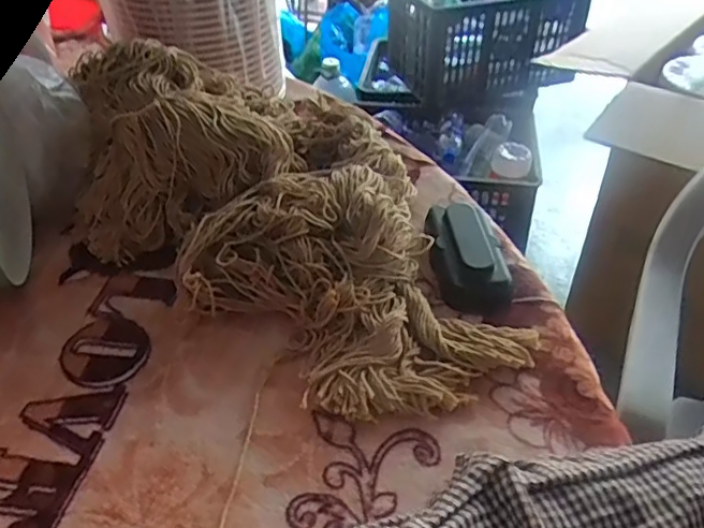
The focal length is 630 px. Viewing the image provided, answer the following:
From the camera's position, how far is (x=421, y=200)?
1.798 feet

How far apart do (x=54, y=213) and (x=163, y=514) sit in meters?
0.29

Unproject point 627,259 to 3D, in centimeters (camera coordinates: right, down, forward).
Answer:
(52.0, -0.9, 119.0)

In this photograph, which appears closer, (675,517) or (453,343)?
(675,517)

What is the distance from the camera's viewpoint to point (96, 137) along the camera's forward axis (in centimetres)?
48.9

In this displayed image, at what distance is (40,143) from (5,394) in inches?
7.72

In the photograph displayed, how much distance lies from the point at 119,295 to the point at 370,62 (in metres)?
1.41

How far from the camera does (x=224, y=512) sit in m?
0.34

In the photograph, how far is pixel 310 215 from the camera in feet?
1.45

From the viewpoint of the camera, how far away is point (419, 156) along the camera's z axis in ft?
1.94

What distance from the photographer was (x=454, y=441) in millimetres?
368

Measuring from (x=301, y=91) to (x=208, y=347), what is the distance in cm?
37.4

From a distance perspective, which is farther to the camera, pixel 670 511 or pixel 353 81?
pixel 353 81

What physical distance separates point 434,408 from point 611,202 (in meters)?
0.77

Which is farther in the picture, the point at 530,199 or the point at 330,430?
the point at 530,199

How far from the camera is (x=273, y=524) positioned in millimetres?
336

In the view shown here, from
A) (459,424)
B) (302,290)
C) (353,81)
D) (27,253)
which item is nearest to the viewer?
(459,424)

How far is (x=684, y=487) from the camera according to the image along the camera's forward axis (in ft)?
0.91

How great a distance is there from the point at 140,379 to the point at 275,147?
196 mm

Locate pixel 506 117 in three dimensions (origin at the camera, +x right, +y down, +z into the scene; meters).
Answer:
(0.373, -0.355, 1.526)

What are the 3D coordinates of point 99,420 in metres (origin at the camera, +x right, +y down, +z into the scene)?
(-0.156, 0.096, 0.388)

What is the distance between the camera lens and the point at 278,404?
1.286 feet

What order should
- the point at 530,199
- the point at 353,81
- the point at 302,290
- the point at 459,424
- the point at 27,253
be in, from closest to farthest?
the point at 459,424 < the point at 302,290 < the point at 27,253 < the point at 530,199 < the point at 353,81
